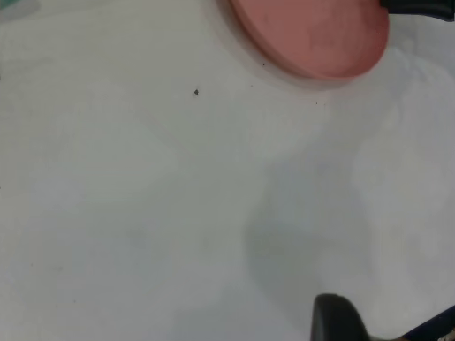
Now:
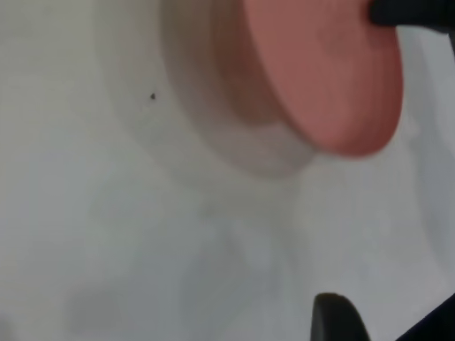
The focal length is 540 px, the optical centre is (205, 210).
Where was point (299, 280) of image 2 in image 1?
[308, 271]
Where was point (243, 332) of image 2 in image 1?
[261, 310]
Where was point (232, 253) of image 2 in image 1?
[249, 249]
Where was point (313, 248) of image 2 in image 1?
[318, 246]
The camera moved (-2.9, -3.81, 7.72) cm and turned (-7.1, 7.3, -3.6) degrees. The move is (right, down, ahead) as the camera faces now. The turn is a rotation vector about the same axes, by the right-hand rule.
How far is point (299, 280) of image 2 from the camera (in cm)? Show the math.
Match in image 1: (308, 271)
Lens distortion: small
Without the rotation = (308, 271) rotated by (7.1, -7.3, 3.6) degrees = (236, 207)
Parallax in y = 207 - 280 = -73 px
Pixels from centre = 207 - 210 = -3 px
Depth = (focal length * move down - pixels from centre * move ahead) / parallax = (540 * (-3.81) - (-3) * 7.72) / (-73) = (-2057.4 - (-23.16)) / (-73) = -2034.24 / (-73) = 27.9 cm
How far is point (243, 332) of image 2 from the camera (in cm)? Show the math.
Match in image 1: (261, 310)
Lens distortion: small
Without the rotation = (261, 310) rotated by (7.1, -7.3, 3.6) degrees = (187, 243)
Parallax in y = 243 - 332 = -89 px
Pixels from centre = 243 - 210 = 33 px
Depth = (focal length * move down - pixels from centre * move ahead) / parallax = (540 * (-3.81) - 33 * 7.72) / (-89) = (-2057.4 - 254.76) / (-89) = -2312.16 / (-89) = 26.0 cm
